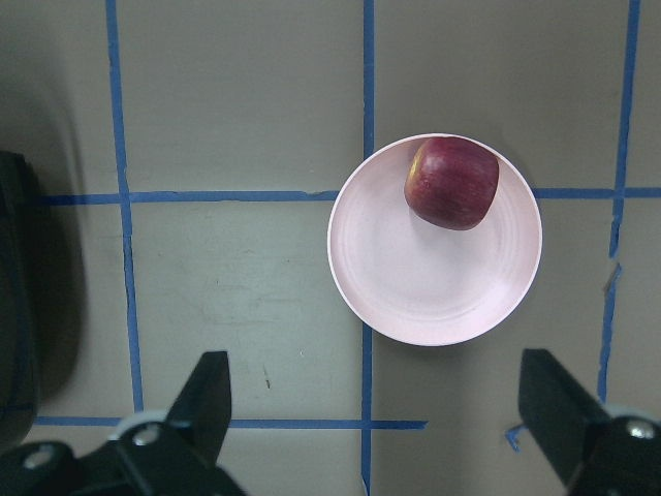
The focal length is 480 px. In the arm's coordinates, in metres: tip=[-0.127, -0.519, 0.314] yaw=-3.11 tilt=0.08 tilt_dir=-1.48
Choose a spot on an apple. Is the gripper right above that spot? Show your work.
Apple: pixel (450, 185)
Going straight down, the gripper lands at: (360, 244)
Gap right in the picture ~ 0.072 m
Gap up in the picture ~ 0.056 m
Picture right, in the arm's axes = (cos(yaw), sin(yaw)) = (cos(-3.11), sin(-3.11)) = (-1.000, -0.032)
Picture up, in the arm's axes = (-sin(yaw), cos(yaw)) = (0.032, -1.000)
Move = gap right * picture right + gap up * picture up = 0.072 * (-1.000, -0.032) + 0.056 * (0.032, -1.000) = (-0.070, -0.058) m
New position = tip + move = (-0.127, -0.519) + (-0.070, -0.058) = (-0.197, -0.577) m
Length of the move = sqrt((-0.070)**2 + (-0.058)**2) = 0.091 m
Lined up (within 0.02 m)? 0.091 >= 0.02, so no
